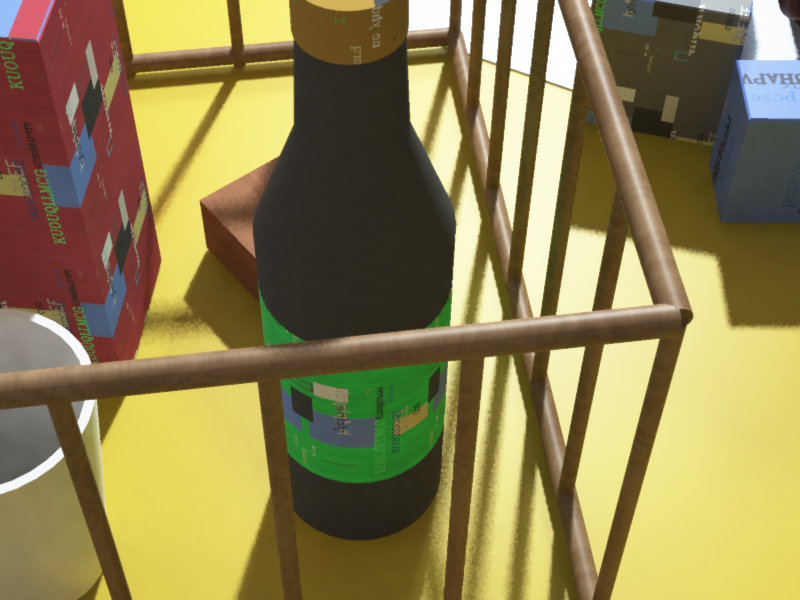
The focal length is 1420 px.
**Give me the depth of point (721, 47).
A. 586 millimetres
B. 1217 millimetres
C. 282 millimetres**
A

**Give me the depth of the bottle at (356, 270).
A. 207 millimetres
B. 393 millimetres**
B

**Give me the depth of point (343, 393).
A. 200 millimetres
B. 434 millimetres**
B

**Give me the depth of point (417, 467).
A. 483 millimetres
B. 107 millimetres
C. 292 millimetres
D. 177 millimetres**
A

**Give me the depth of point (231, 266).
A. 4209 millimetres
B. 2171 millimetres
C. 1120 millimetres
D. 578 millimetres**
D

